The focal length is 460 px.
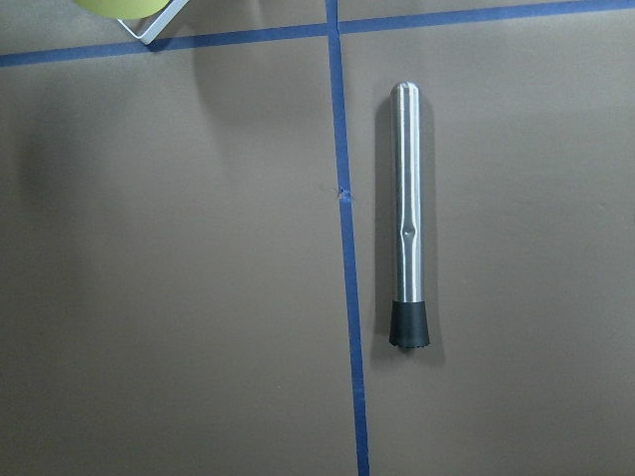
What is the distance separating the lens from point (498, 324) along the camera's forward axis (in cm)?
38.1

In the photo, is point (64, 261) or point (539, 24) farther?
point (64, 261)

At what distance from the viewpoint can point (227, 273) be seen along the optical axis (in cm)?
38.9

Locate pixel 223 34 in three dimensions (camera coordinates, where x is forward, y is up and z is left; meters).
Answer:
(0.380, 0.166, 0.077)

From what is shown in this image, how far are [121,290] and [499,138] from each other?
33.7 cm

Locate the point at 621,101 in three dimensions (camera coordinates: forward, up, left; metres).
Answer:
(0.369, 0.109, -0.242)

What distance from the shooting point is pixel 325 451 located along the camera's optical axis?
15.46 inches

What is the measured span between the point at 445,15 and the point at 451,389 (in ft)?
0.999

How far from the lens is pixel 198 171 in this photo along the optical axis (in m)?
0.386

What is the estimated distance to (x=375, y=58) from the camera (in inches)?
14.78

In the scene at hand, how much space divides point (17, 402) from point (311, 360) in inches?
10.20

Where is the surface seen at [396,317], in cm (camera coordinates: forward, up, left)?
(36.5, -6.3, -6.2)

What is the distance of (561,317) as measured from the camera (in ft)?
1.244

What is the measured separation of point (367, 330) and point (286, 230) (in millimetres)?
108

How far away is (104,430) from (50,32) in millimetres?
340

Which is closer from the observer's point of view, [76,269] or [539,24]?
[539,24]

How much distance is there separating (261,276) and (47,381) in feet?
0.682

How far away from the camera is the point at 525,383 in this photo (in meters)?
0.383

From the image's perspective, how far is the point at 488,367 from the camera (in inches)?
15.10

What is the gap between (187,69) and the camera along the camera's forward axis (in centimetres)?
38.2
